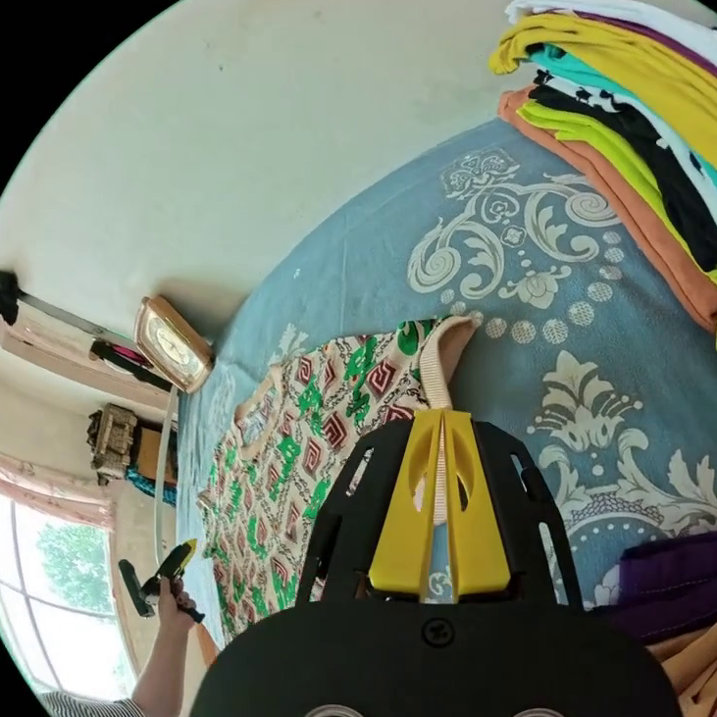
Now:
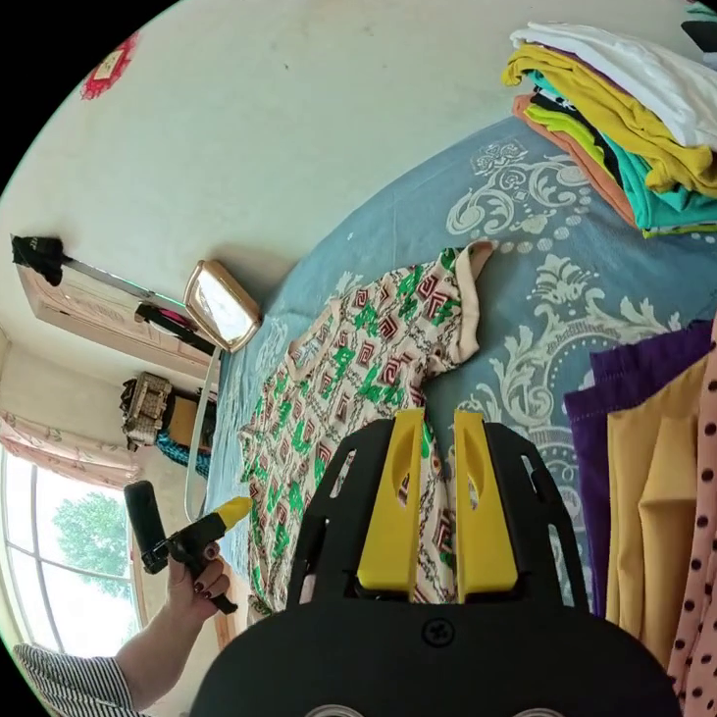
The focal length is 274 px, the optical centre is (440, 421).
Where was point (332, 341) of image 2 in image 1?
[275, 423]
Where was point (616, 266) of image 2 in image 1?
[668, 390]
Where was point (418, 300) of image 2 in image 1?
[370, 396]
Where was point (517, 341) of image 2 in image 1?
hidden
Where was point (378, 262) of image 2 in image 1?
[324, 318]
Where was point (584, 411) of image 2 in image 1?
hidden
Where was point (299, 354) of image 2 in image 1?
[245, 426]
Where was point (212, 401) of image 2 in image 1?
[174, 435]
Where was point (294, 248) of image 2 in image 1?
[243, 280]
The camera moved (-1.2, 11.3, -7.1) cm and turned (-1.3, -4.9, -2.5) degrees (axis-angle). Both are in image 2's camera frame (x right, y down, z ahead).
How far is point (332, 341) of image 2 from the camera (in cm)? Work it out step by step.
Match in image 1: (275, 423)
Lens distortion: too large to triangulate
Estimated depth ≈ 40.9 cm
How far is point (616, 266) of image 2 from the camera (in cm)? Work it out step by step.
Match in image 1: (668, 390)
Lens distortion: too large to triangulate
Estimated depth ≈ 17.6 cm
